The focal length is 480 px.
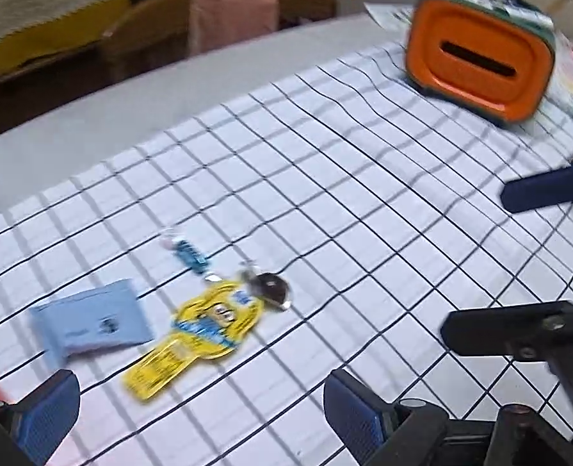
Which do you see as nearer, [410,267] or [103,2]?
[410,267]

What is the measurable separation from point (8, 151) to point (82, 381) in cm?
30.1

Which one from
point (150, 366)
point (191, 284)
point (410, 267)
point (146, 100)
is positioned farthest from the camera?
point (146, 100)

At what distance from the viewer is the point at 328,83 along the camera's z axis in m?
0.59

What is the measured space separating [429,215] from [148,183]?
0.28 meters

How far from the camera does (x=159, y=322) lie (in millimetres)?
353

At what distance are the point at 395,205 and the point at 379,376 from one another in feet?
0.60

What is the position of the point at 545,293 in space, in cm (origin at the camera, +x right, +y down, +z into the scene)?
(25.0, 5.2, 41.0)

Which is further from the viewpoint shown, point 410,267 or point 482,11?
point 482,11

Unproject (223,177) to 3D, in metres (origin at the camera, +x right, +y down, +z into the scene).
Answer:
(-0.060, -0.054, 0.464)

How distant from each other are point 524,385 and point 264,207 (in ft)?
0.92

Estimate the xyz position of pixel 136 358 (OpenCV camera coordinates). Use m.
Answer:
(-0.108, 0.091, 0.330)

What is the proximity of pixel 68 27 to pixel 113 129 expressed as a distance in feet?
4.99

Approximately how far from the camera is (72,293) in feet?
1.18

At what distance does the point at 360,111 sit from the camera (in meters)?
0.56

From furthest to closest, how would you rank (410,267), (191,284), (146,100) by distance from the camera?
1. (146,100)
2. (410,267)
3. (191,284)

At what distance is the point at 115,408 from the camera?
303mm

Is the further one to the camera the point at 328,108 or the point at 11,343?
the point at 328,108

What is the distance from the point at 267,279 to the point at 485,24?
405mm

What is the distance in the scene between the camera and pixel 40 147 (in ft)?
1.55

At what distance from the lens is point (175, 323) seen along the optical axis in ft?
1.12

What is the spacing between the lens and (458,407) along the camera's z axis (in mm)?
333

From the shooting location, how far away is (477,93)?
1.872 ft
